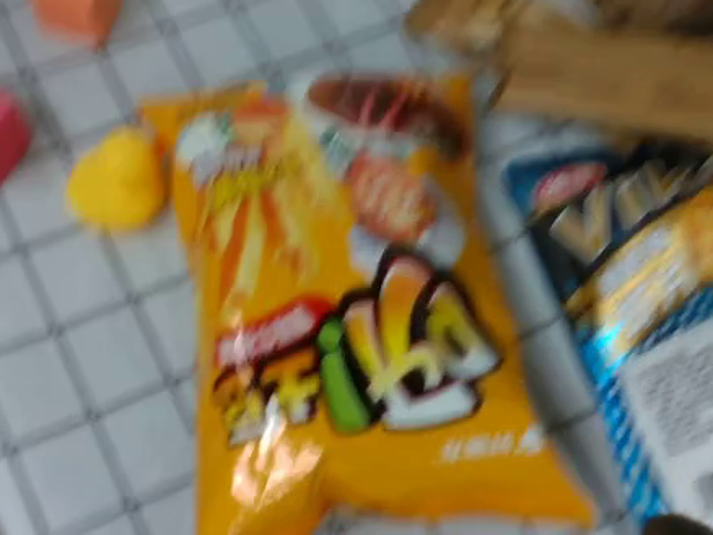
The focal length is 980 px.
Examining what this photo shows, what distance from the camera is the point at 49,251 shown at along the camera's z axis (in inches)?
19.29

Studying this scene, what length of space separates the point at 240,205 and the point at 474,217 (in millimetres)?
113

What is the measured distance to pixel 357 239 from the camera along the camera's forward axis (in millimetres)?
440

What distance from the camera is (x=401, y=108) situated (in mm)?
490

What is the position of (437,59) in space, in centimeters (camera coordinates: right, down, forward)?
(4.4, -11.5, 55.8)

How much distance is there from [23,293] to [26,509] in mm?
107

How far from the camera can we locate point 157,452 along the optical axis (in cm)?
45.3

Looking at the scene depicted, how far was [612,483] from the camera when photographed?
463 millimetres

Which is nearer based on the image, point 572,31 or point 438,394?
point 438,394

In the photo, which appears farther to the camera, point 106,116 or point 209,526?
point 106,116

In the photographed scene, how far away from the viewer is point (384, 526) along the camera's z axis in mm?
444

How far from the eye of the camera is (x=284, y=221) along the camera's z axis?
446mm

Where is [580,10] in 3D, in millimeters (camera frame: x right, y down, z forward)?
(127, -146, 581)

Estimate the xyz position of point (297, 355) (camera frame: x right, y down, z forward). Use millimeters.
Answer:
(-25, 37, 415)

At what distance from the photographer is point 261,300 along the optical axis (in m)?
0.428

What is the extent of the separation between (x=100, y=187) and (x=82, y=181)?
0.010m

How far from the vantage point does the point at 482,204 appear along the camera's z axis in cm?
51.8

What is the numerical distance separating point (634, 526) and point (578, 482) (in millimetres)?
31

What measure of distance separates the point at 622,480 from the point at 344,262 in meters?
0.167

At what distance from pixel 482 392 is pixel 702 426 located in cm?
9.9
